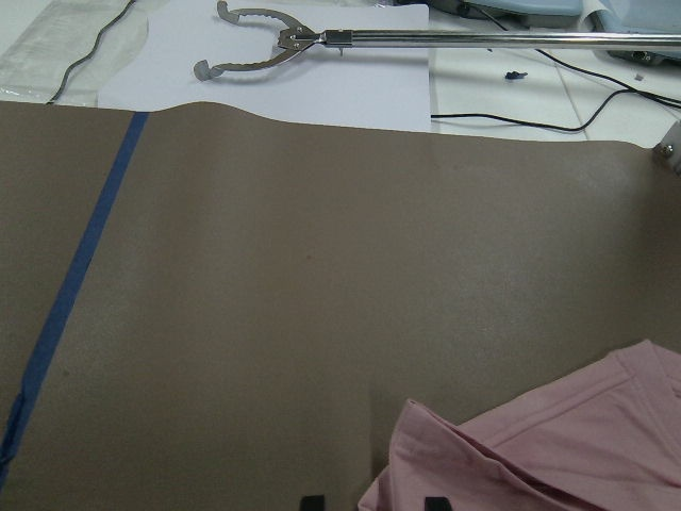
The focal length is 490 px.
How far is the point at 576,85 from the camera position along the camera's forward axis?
599 millimetres

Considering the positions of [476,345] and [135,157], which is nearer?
[476,345]

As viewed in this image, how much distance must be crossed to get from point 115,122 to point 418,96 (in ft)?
1.095

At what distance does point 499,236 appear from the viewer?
30.0cm

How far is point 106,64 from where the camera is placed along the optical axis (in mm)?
573

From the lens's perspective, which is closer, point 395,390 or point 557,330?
point 395,390

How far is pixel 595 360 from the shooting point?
10.02 inches

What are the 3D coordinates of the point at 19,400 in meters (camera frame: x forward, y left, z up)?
(0.218, 0.142, -0.063)

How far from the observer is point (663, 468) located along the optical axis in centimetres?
22.3

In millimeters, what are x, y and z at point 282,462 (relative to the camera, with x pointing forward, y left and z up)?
(212, 25, -87)

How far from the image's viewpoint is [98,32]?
61.0 centimetres

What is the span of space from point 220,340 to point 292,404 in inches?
1.90

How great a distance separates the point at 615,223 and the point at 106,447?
12.27 inches

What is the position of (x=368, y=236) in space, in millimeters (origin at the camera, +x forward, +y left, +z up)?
(291, -16, 13)

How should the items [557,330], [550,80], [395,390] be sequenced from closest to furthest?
[395,390], [557,330], [550,80]

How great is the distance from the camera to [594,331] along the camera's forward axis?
10.42 inches

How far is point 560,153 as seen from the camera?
35.2 centimetres

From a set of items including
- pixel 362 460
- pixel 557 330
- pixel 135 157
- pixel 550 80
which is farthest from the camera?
pixel 550 80

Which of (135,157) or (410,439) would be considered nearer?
(410,439)

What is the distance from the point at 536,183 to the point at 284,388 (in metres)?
0.216

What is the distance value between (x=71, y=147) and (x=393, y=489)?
10.94 inches

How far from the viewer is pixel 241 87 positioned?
0.539 meters

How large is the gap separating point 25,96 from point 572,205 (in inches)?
21.74
